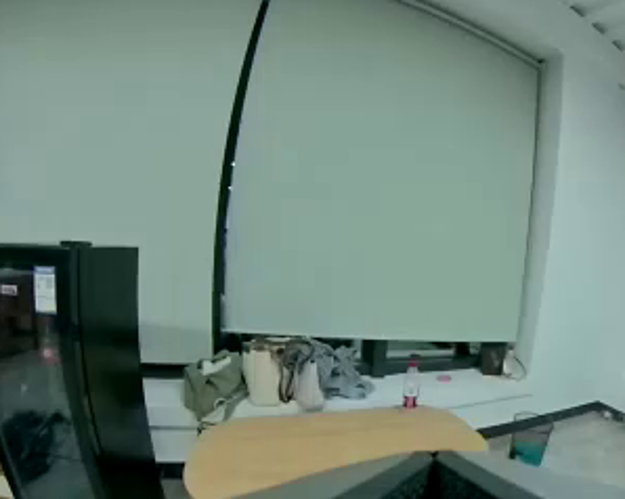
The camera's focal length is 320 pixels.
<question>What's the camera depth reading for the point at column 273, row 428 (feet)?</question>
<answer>~3.4 ft</answer>
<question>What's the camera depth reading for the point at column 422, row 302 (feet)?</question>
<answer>~5.3 ft</answer>
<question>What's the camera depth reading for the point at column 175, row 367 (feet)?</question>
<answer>~5.1 ft</answer>
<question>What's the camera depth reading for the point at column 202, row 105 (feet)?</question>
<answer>~4.8 ft</answer>
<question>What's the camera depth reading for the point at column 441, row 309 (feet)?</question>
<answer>~5.3 ft</answer>
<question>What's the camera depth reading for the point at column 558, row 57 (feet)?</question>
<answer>~4.9 ft</answer>
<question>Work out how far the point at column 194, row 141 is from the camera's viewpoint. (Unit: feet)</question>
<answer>~4.8 ft</answer>
